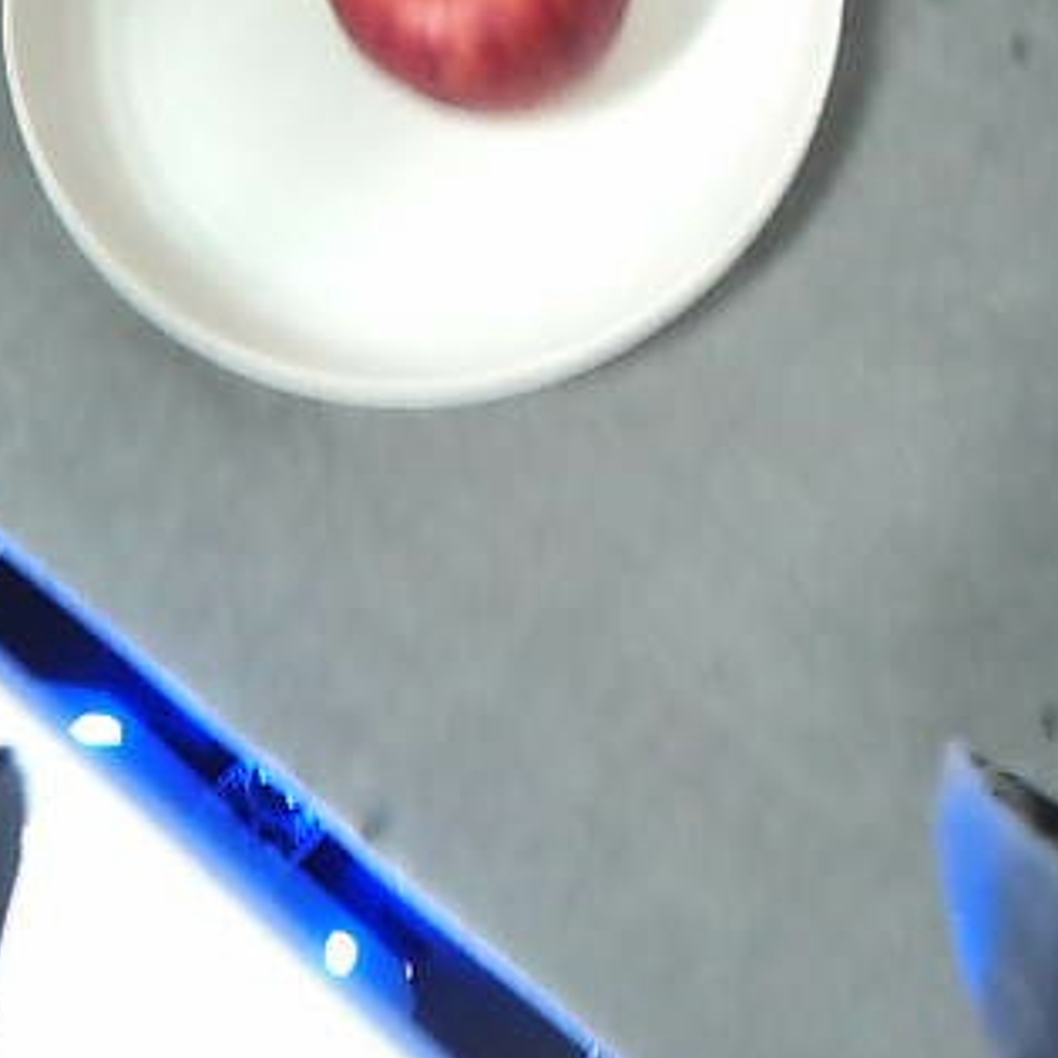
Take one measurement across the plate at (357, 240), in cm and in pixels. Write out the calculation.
Physical span ≈ 20.1 cm
Edge pixels: (8, 50), (834, 50)
Apparent span = 834 − 8 = 826 px
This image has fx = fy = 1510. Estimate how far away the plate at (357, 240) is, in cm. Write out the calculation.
Depth = focal length × physical span ÷ apparent span = 1510 × 20.1 ÷ 826 = 36.7 cm
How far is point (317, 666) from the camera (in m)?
0.372
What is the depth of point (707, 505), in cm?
36.8
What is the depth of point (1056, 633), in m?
0.358
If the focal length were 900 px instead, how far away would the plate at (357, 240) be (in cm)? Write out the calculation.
Depth = focal length × physical span ÷ apparent span = 900 × 20.1 ÷ 826 = 21.9 cm
